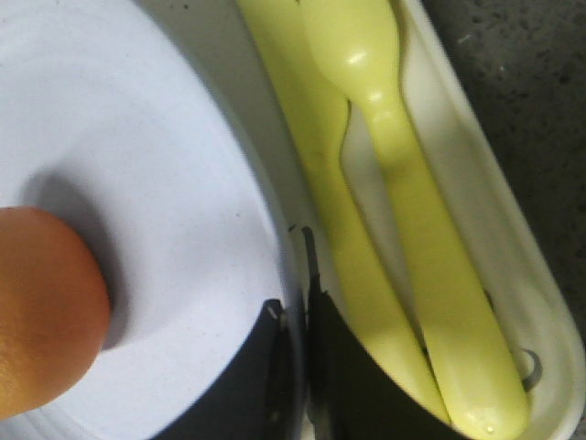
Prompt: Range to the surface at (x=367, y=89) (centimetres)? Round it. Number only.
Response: 13

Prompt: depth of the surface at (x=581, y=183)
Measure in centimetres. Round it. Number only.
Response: 12

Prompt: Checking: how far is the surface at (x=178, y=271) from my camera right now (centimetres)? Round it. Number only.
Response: 15

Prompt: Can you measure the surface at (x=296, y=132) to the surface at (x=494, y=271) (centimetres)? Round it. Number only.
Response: 7

